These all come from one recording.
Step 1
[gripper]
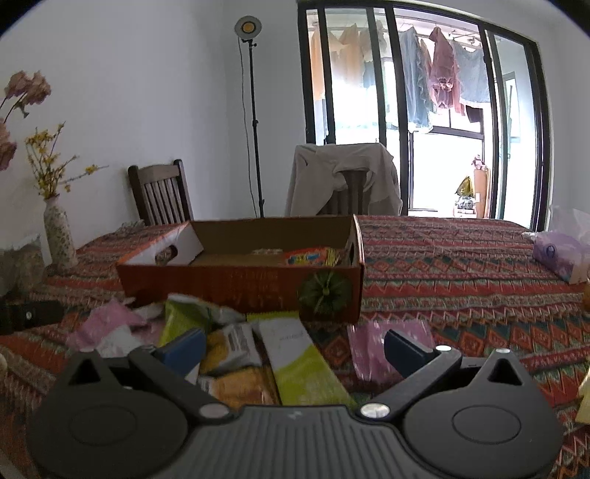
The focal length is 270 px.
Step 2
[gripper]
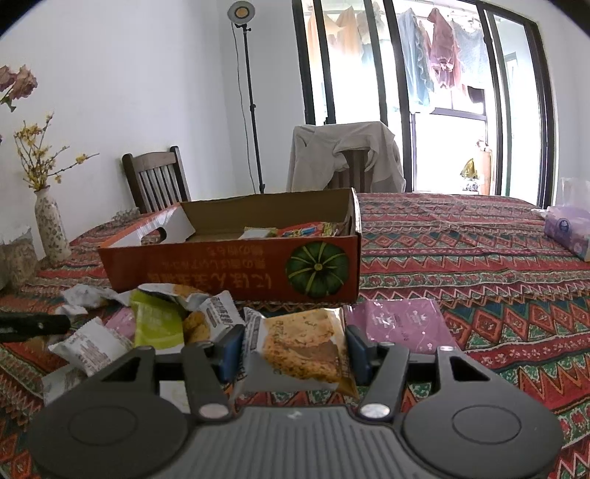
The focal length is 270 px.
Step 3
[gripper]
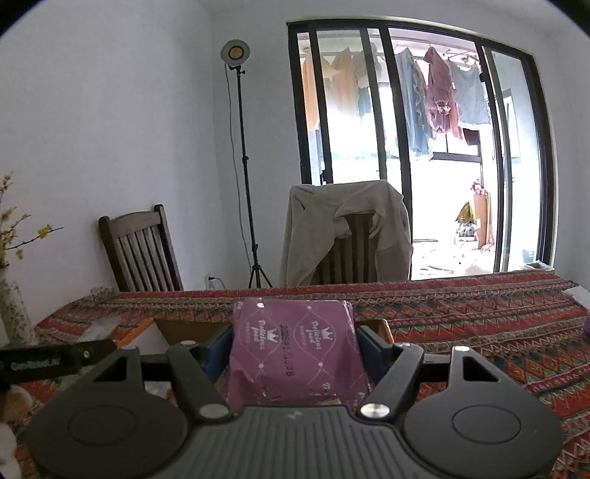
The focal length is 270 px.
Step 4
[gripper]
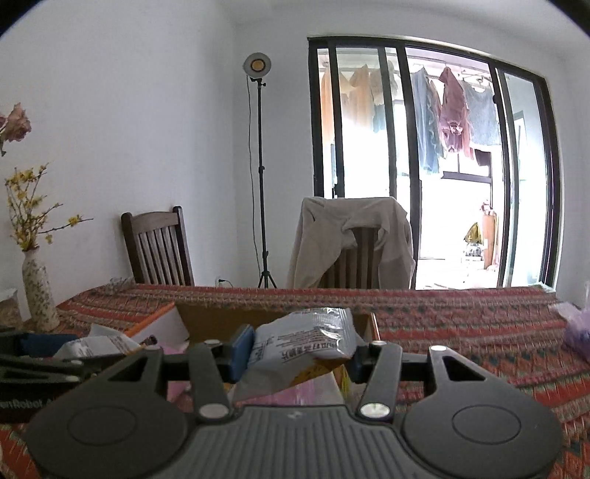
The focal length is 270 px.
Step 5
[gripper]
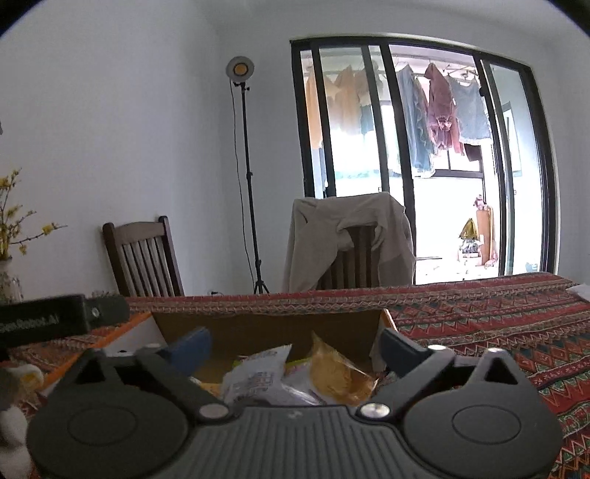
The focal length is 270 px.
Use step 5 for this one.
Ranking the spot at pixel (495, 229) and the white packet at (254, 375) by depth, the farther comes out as the spot at pixel (495, 229).
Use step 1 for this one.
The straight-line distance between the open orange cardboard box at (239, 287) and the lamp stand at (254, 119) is 169 centimetres.
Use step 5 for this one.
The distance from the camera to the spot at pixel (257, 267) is 176 centimetres.
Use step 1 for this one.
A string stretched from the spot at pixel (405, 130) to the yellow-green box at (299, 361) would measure 213 centimetres.
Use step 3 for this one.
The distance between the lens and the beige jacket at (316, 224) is 113 centimetres.
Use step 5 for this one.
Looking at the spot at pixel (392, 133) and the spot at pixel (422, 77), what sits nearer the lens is the spot at pixel (392, 133).
